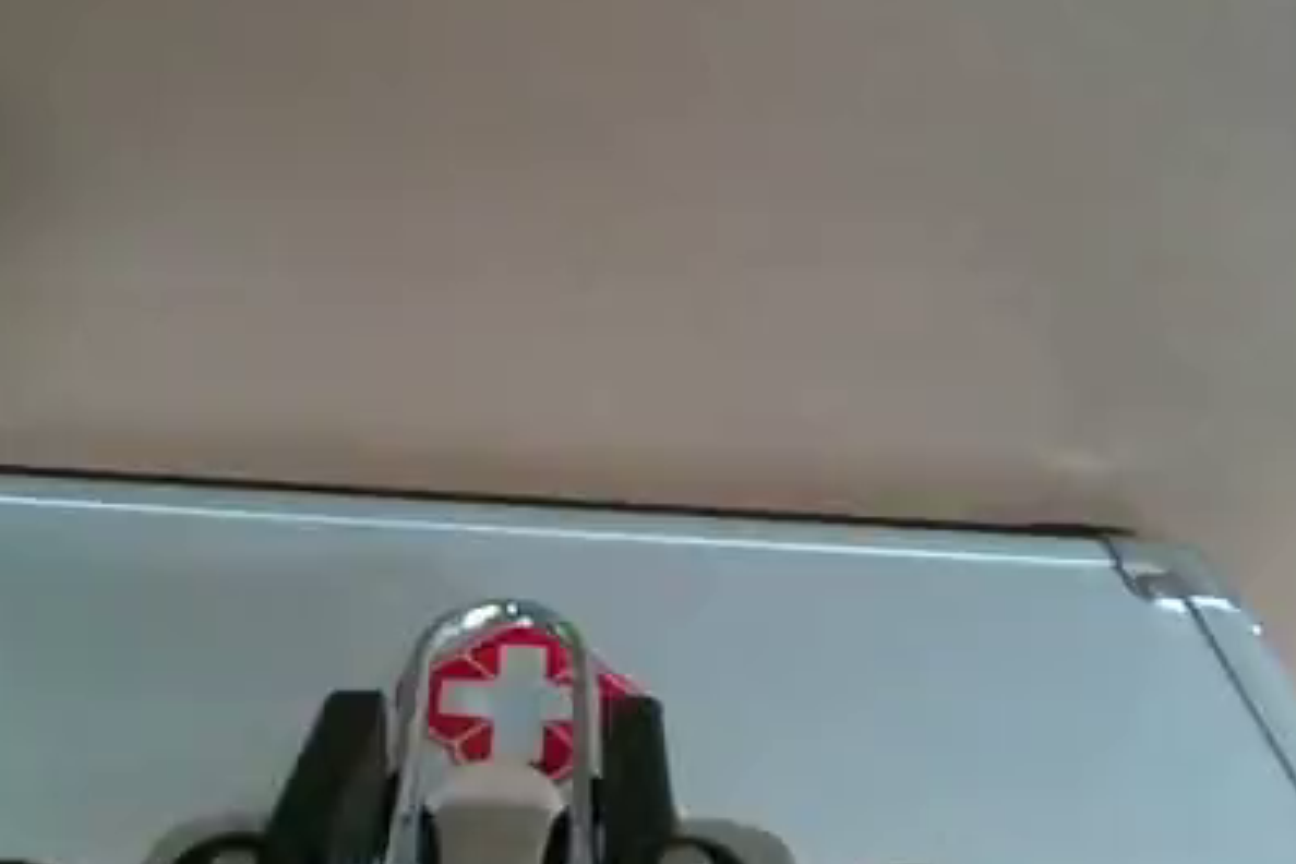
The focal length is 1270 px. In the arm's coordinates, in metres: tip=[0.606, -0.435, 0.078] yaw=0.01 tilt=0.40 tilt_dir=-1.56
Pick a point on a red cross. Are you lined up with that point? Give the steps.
Red cross: at (499, 705)
Where the gripper would land: (498, 763)
Gap right in the picture ≈ -0.001 m
Gap up in the picture ≈ -0.010 m, after correcting for the viewing angle (in raw pixels, the point is above the landing spot)
Picture right, in the arm's axes = (cos(yaw), sin(yaw)) = (cos(0.01), sin(0.01)) = (1.000, 0.010)
Picture up, in the arm's axes = (-sin(yaw), cos(yaw)) = (-0.010, 1.000)
Move = gap right × picture right + gap up × picture up = -0.001 × (1.000, 0.010) + (-0.010) × (-0.010, 1.000) = (-0.001, -0.010) m
Target = tip + move = (0.606, -0.435) + (-0.001, -0.010) = (0.605, -0.445) m
Length of the move = √((-0.001)² + (-0.010)²) = 0.010 m
Lined up (within 0.02 m)? 0.010 < 0.02, so yes
